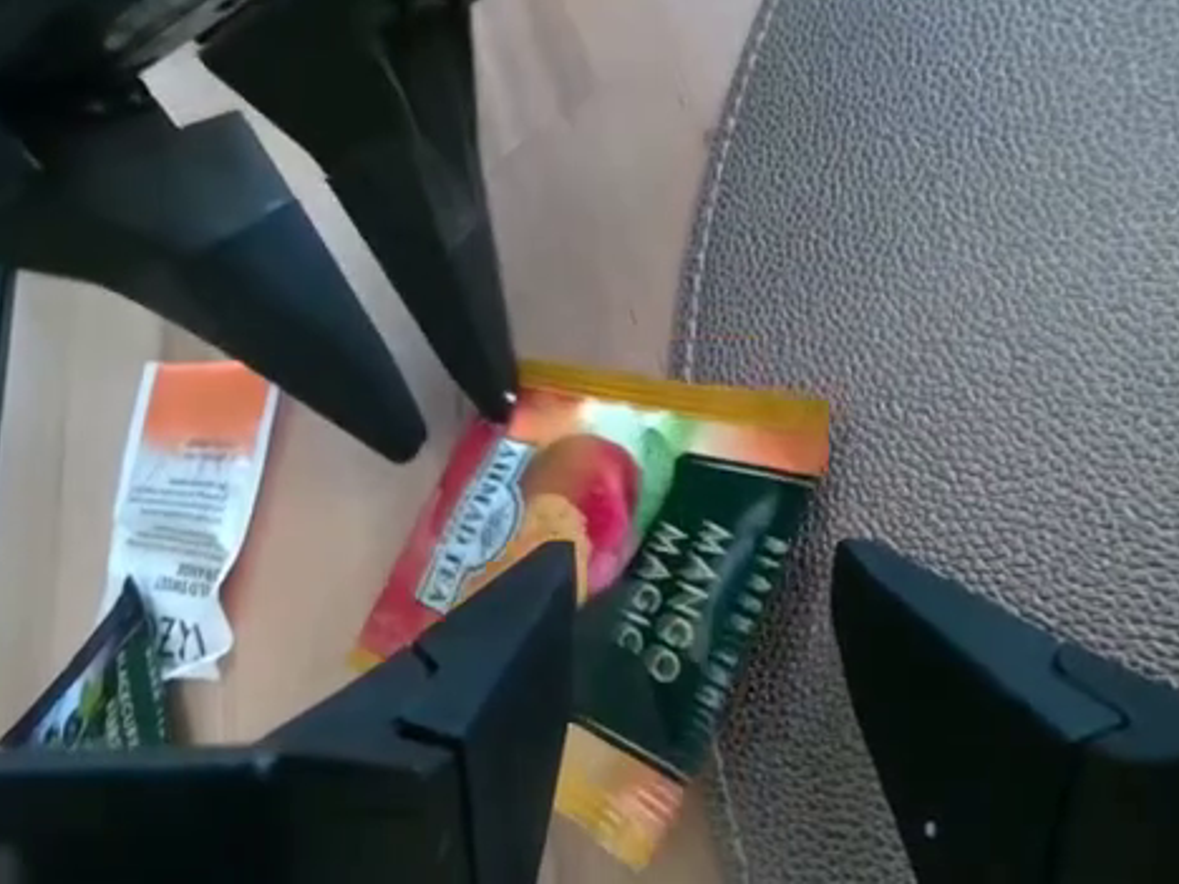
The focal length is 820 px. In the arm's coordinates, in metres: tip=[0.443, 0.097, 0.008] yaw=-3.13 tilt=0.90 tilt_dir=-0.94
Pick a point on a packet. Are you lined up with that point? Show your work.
Packet: pixel (646, 469)
Spot straight below the gripper: (753, 580)
Error right in the picture ≈ -0.018 m
Error up in the picture ≈ 0.019 m
Picture right, in the arm's axes = (cos(yaw), sin(yaw)) = (cos(-3.13), sin(-3.13)) = (-1.000, -0.012)
Picture up, in the arm's axes = (-sin(yaw), cos(yaw)) = (0.012, -1.000)
Move = error right × picture right + error up × picture up = -0.018 × (-1.000, -0.012) + 0.019 × (0.012, -1.000) = (0.018, -0.019) m
Target = tip + move = (0.443, 0.097) + (0.018, -0.019) = (0.461, 0.078) m
Length of the move = √(0.018² + (-0.019)²) = 0.026 m
Lined up (within 0.02 m)? 0.026 ≥ 0.02, so no
